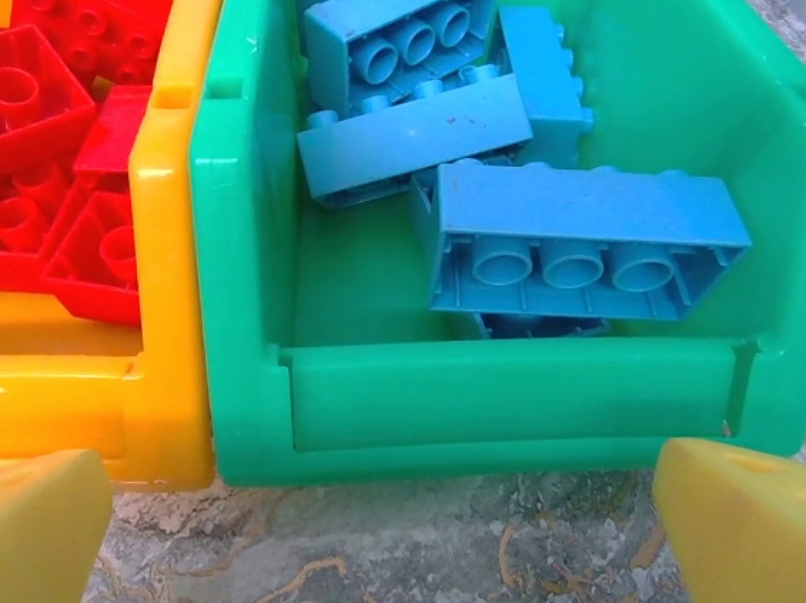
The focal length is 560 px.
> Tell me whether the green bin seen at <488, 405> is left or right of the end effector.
right
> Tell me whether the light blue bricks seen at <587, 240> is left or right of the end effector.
right
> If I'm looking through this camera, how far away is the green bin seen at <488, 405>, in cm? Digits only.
11.0
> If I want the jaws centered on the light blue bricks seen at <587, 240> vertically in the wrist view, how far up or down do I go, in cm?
up by 2.7
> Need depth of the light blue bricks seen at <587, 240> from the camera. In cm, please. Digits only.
11.5
